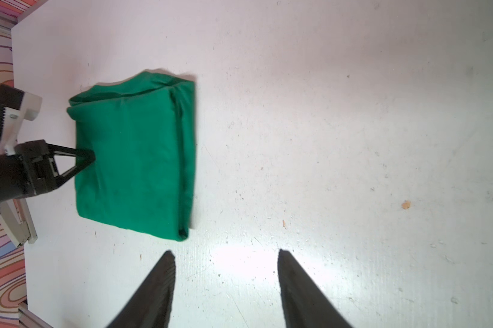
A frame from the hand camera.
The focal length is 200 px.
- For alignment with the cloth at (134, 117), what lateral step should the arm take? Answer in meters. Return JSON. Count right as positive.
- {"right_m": -0.139}
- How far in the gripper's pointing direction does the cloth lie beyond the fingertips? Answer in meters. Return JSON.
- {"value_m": 0.238}
